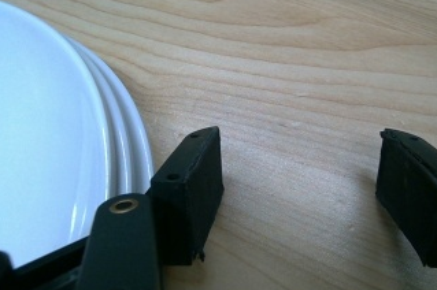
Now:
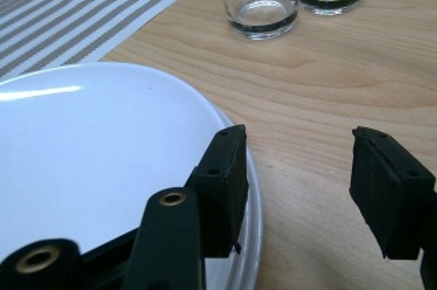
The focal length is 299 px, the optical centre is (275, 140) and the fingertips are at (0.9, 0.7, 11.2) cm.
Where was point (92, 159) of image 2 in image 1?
out of view
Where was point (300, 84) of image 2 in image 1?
[223, 23]
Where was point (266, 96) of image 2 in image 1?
[176, 40]
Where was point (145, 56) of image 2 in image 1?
out of view
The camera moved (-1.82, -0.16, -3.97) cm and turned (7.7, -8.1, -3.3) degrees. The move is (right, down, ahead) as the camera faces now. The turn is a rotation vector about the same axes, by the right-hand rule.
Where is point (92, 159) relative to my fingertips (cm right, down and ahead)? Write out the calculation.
Same point in image 1: out of view, so can't triangulate
Estimated depth ≈ 16.9 cm
Right of the camera ≈ -10.5 cm
Down from the camera ≈ 1.1 cm
From the fingertips = (right, down, depth) − fingertips = (-10.5, 1.1, 16.9) − (0.9, 0.7, 11.2) = (-11.4, 0.4, 5.7) cm
Between the fingers? no
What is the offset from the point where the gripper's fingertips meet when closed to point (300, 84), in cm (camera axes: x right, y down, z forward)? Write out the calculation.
Same point in image 1: (223, 23)
Lens distortion: small
Without the rotation = (223, 23) rotated by (-7.7, 8.1, 3.3) degrees = (272, 67)
Parallax in x = 272 − 300 = -28 px
Pixels from centre = 272 − 275 = -3 px
Depth = (focal length × move right − pixels from centre × move ahead) / parallax = (299 × (-1.82) − (-3) × (-3.97)) / (-28) = (-544.18 − 11.91) / (-28) = -556.09 / (-28) = 19.9 cm
Right of the camera = (x − centre x) × depth / focal length = (300 − 275) × 19.9 / 299 = 1.7 cm
Down from the camera = (y − centre y) × depth / focal length = (84 − 140) × 19.9 / 299 = -3.7 cm
From the fingertips = (right, down, depth) − fingertips = (1.7, -3.7, 19.9) − (0.9, 0.7, 11.2) = (0.8, -4.4, 8.7) cm
Between the fingers? no
